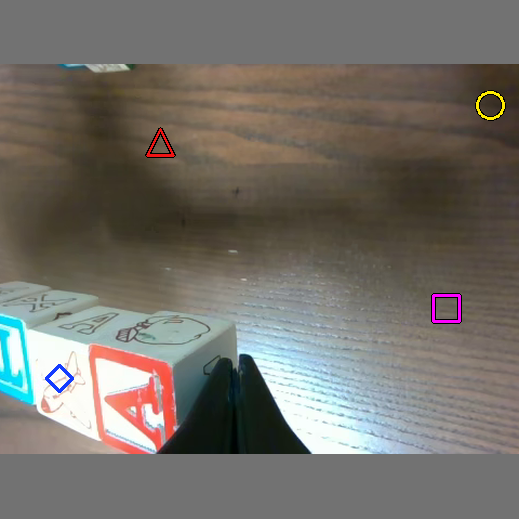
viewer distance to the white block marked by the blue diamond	9.9 cm
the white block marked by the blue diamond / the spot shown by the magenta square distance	16.9 cm
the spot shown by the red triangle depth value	22.0 cm
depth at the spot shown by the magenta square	17.8 cm
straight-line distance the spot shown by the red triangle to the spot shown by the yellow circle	17.9 cm
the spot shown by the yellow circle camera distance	17.7 cm
